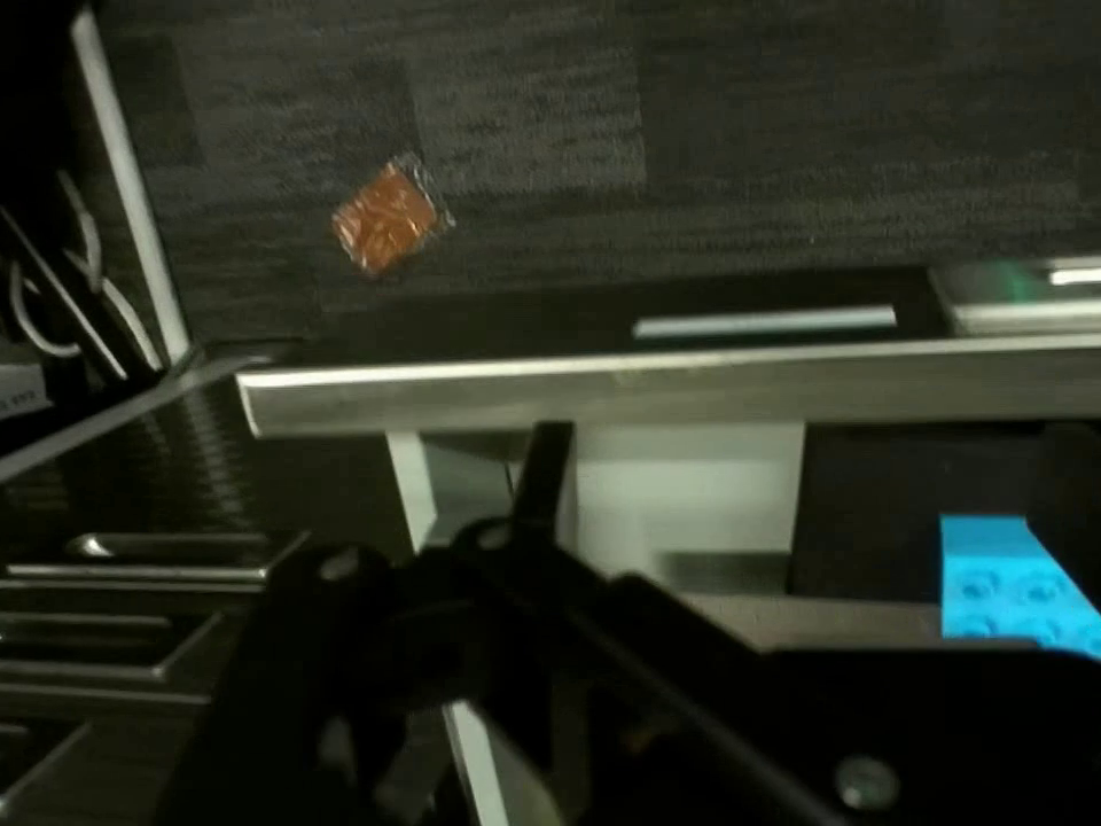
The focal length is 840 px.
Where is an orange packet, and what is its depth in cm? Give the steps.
Pixel: (389, 218)
Endpoints: (366, 183), (416, 253)
Apparent size = sqrt((416 - 366)^2 + (253 - 183)^2) = 86 px
True size ≈ 11.3 cm
Depth = focal length * true size / apparent size = 840 * 11.3 / 86 = 110.4 cm
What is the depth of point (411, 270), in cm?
117.1
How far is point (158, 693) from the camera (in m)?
0.410
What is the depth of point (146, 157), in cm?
119.5
